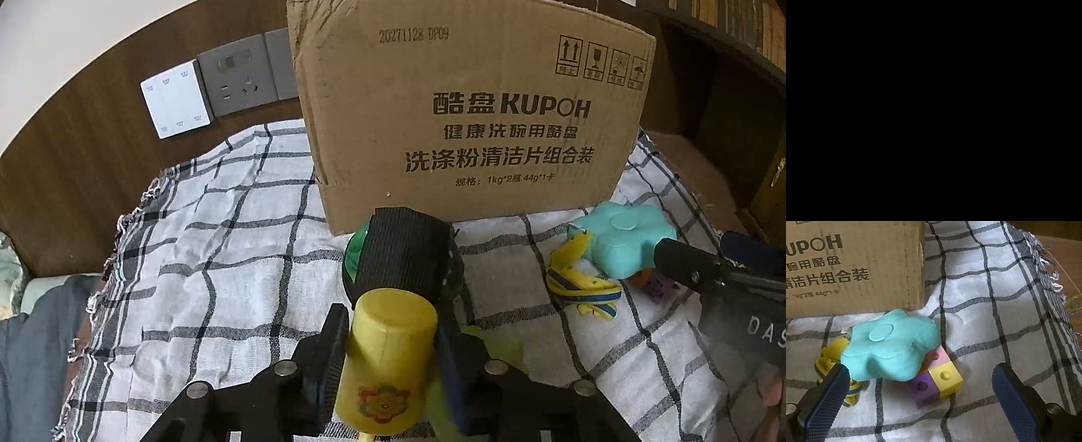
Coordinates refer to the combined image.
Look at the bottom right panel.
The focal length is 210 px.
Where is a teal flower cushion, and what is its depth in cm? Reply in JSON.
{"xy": [891, 348], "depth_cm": 13.6}
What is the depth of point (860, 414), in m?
0.14
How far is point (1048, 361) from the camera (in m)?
0.16
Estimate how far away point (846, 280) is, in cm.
17.3
